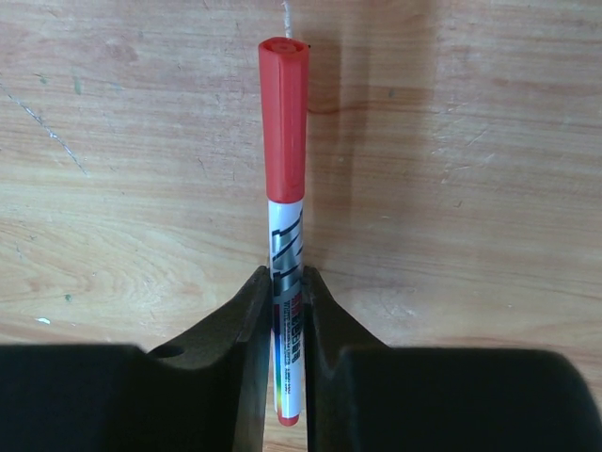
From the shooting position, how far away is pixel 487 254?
133mm

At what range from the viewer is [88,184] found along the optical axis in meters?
0.146

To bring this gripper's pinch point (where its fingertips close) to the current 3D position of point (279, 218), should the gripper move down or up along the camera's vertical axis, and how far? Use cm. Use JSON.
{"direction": "up", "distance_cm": 2.1}

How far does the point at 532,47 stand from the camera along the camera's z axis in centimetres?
10.0

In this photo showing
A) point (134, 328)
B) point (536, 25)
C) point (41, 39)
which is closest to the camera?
point (536, 25)

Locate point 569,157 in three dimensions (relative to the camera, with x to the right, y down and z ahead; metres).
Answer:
(0.076, -0.019, 0.112)

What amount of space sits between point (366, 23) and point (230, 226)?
7.9cm

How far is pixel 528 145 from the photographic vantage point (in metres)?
0.113

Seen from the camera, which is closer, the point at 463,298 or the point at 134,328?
the point at 463,298

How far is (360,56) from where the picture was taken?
0.108m

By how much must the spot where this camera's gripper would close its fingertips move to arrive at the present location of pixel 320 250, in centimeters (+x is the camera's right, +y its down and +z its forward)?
(1.1, -1.0, -0.5)

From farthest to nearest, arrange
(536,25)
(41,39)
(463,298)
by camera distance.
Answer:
(463,298)
(41,39)
(536,25)

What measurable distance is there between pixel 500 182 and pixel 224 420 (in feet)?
0.332

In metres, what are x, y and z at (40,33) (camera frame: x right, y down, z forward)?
(-0.078, -0.058, 0.120)

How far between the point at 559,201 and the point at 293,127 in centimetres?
8.3

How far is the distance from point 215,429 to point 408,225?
0.092 meters

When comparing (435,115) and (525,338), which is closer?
(435,115)

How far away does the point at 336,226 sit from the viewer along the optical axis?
138 millimetres

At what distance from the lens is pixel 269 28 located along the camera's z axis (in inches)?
4.28

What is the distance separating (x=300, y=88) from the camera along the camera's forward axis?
0.098m

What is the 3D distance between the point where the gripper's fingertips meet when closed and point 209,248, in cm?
3.2

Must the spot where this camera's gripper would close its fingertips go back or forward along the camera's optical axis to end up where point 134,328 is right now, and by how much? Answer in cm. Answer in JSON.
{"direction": "forward", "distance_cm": 3.5}

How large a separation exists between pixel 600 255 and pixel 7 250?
225mm

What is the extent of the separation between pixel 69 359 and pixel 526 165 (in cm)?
12.1

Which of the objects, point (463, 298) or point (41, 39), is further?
point (463, 298)

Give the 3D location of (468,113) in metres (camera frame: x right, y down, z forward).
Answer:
(0.047, -0.031, 0.111)

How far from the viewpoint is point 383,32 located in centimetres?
10.4
